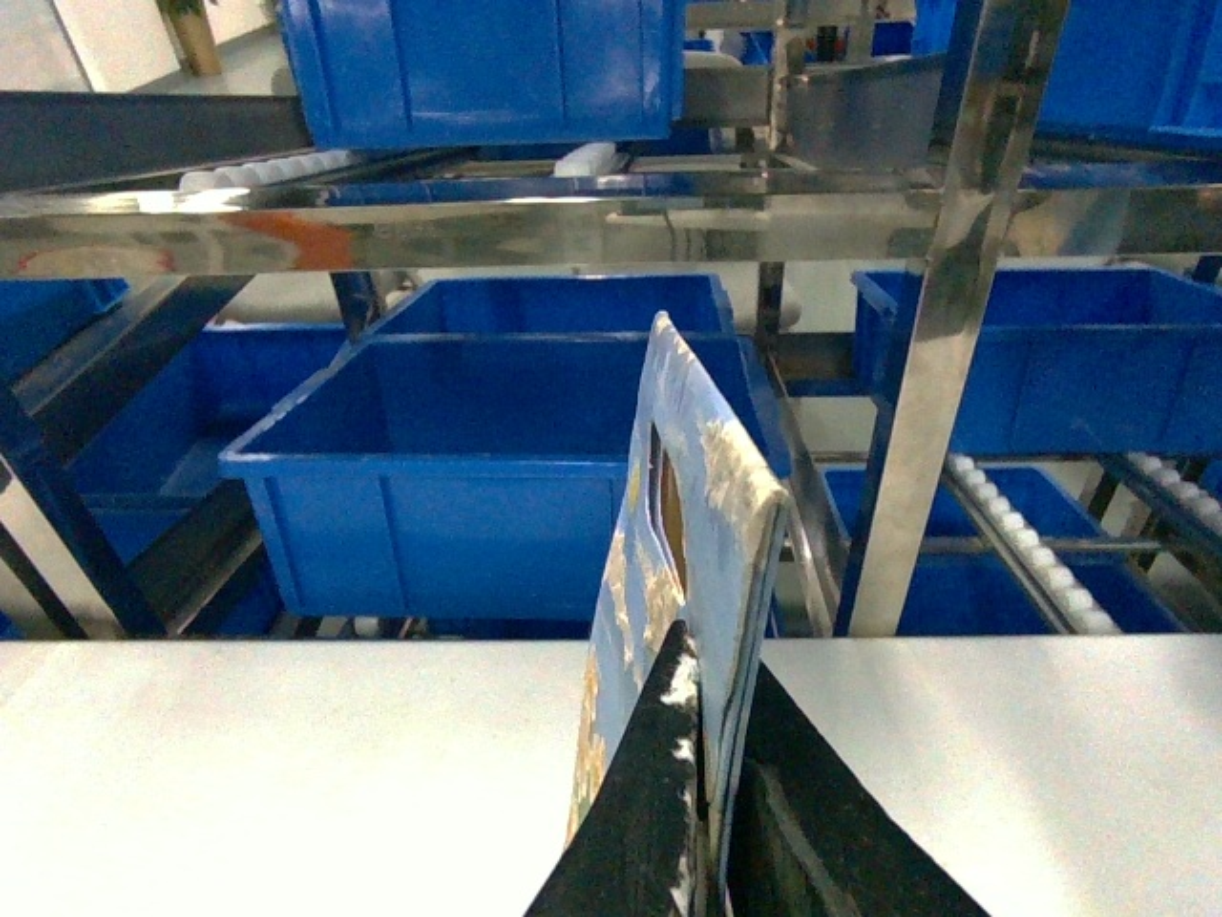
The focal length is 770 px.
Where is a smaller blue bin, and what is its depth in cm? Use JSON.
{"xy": [506, 304], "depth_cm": 126.3}
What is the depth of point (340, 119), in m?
0.71
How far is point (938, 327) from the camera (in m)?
0.43
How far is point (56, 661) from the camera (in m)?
0.62
